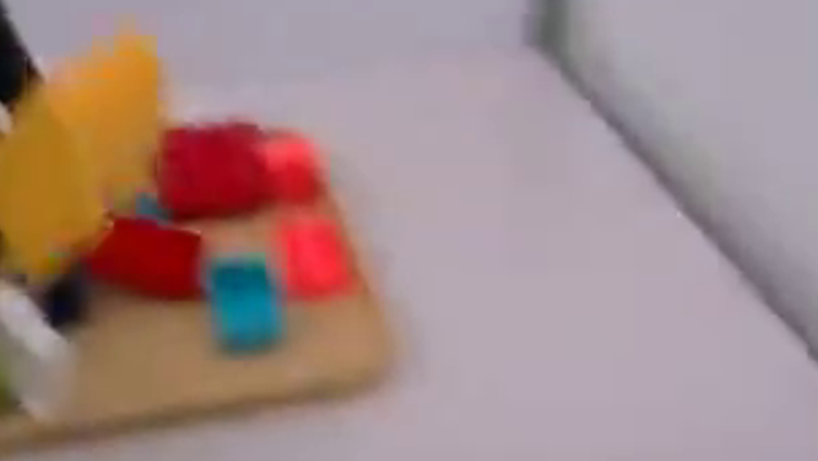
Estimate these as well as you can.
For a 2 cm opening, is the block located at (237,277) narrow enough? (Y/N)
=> N
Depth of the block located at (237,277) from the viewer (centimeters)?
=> 52.4 cm
